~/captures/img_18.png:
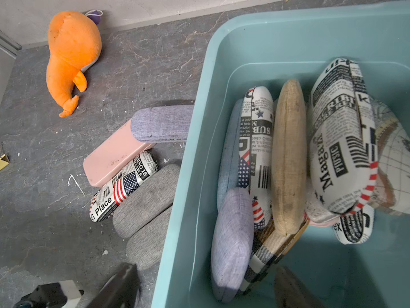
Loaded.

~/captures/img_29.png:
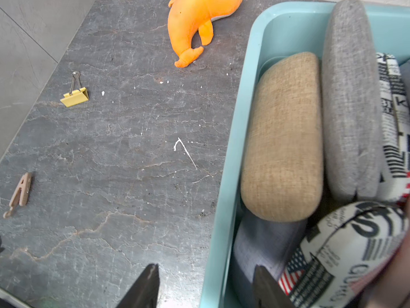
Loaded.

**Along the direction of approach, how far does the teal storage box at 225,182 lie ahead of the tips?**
2.7 inches.

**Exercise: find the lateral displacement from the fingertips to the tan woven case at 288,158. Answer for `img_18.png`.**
Right 3.1 inches.

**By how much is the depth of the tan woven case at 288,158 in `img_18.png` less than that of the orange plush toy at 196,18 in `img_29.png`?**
7.7 inches.

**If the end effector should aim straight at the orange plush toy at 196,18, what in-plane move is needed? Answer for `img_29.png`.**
Left 1.0 inches, up 6.2 inches.

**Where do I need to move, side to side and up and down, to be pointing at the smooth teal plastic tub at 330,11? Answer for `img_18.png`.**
Right 4.5 inches, up 5.0 inches.

